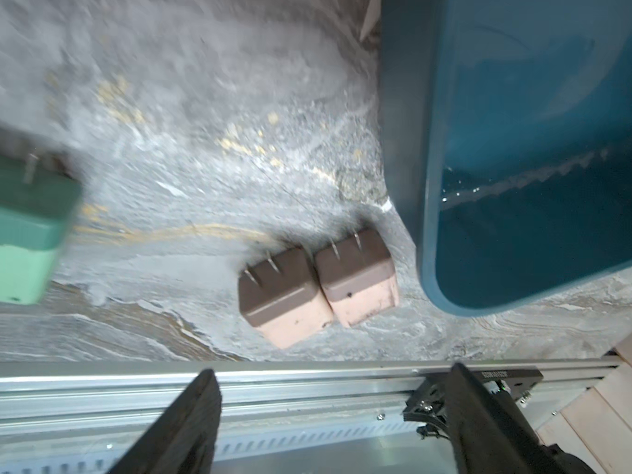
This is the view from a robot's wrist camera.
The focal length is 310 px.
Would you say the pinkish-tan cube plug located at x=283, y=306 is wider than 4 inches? No.
